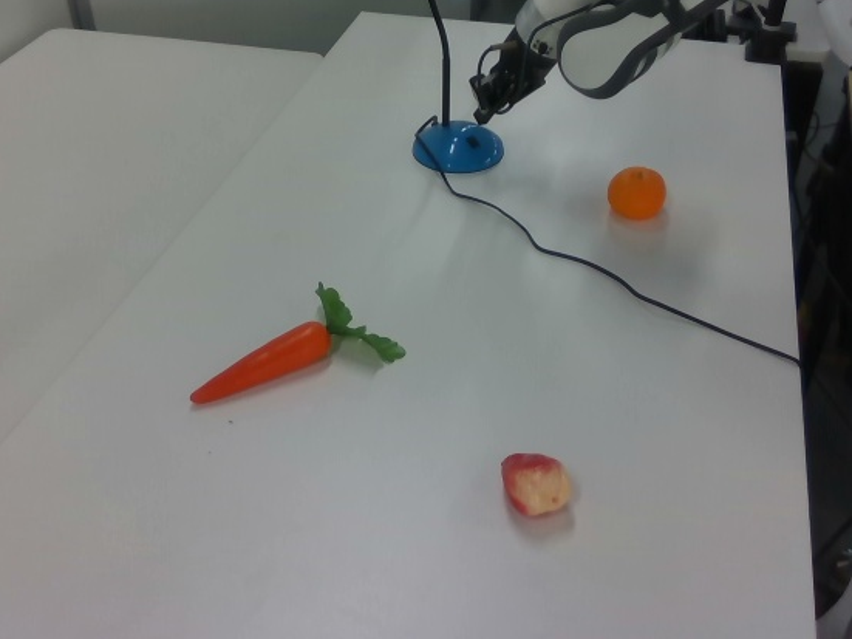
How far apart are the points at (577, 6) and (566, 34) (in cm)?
8.2
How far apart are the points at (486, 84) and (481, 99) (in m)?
0.026
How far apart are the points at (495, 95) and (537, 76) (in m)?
0.080
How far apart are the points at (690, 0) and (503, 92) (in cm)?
35.6
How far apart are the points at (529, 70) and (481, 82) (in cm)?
7.0
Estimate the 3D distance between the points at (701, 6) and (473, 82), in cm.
36.5
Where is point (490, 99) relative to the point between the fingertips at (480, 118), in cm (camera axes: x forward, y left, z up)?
-4.8, -0.9, 1.9
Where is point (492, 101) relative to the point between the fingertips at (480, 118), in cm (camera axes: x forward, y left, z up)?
-5.5, -1.0, 1.5
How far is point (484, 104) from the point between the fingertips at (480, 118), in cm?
6.6
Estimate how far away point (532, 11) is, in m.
1.184
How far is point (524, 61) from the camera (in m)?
1.235
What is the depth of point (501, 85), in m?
1.292
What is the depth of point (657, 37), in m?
1.015
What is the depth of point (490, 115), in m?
1.363
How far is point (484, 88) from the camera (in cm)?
128.1
